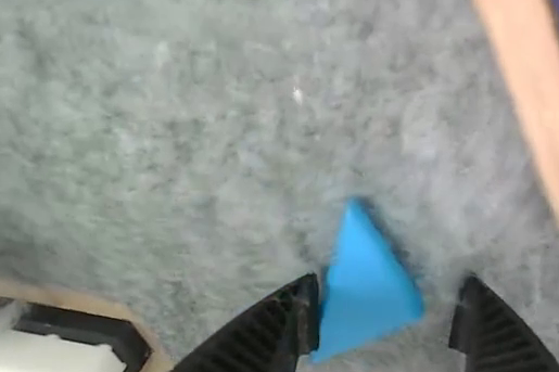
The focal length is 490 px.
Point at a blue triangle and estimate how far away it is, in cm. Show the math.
Pixel: (364, 284)
Endpoints: (323, 278), (421, 293)
Apparent size = sqrt((421 - 323)**2 + (293 - 278)**2) = 99 px
Real size ~ 2.3 cm
Depth = focal length * real size / apparent size = 490 * 2.3 / 99 = 11.4 cm
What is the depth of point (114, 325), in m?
0.14
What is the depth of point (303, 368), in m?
0.14
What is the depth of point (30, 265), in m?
0.13
